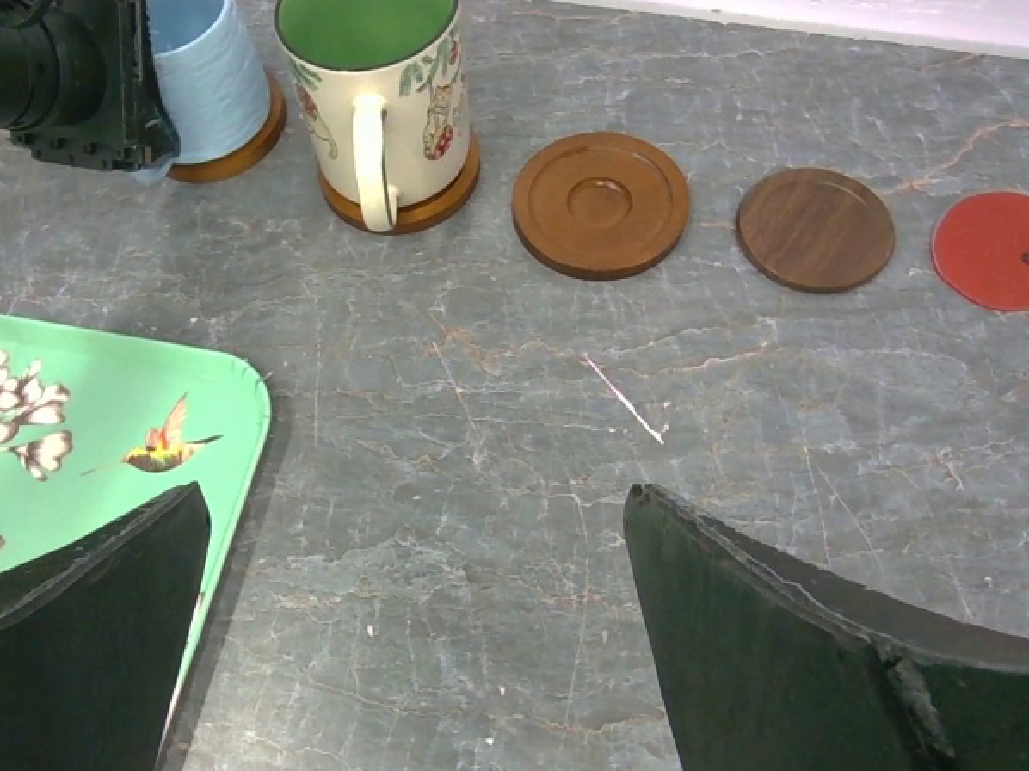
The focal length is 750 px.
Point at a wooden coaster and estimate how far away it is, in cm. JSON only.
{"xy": [818, 231], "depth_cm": 44.5}
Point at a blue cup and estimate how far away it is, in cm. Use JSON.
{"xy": [203, 55], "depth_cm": 44.9}
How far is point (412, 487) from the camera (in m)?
0.413
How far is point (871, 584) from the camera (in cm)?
36.6
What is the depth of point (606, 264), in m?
0.447
